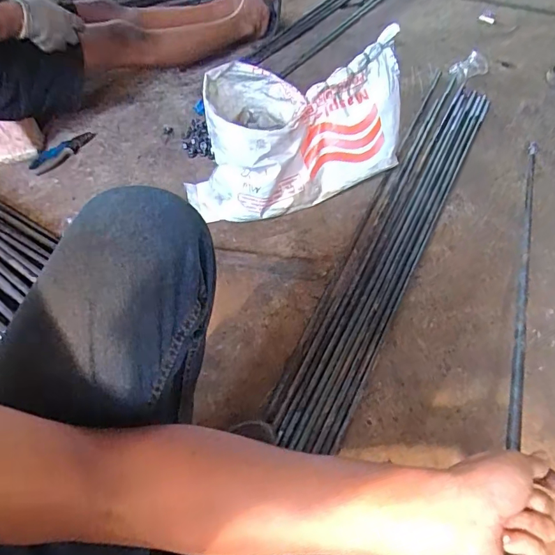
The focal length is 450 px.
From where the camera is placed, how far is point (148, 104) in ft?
4.262

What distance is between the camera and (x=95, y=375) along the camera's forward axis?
338 mm

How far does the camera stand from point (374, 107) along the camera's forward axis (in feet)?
2.981

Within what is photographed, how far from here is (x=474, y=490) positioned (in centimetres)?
30.0

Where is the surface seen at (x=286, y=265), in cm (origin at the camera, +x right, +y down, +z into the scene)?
(1.9, -2.4, 90.2)

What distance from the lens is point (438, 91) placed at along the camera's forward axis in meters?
1.205

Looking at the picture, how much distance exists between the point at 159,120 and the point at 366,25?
0.742 meters

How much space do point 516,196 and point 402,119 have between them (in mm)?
327

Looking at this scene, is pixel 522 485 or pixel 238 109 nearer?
pixel 522 485

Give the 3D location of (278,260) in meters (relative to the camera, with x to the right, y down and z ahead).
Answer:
(0.002, -0.034, 0.912)

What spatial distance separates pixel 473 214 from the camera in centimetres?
95.7

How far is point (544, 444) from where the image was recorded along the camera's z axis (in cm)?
68.2

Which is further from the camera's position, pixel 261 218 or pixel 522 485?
pixel 261 218

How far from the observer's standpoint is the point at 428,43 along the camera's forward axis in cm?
136.2

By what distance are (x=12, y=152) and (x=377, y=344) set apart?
3.314 feet

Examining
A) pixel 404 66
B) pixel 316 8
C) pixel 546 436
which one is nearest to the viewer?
pixel 546 436

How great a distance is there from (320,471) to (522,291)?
1.296 feet

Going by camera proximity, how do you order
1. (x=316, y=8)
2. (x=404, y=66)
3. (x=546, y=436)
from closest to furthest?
1. (x=546, y=436)
2. (x=404, y=66)
3. (x=316, y=8)

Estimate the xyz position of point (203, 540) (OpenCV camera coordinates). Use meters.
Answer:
(-0.051, 0.180, 0.308)

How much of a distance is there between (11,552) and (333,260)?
0.690 m

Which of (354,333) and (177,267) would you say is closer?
(177,267)

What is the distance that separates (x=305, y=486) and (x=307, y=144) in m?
0.726

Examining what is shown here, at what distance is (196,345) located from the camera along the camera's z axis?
0.411 metres
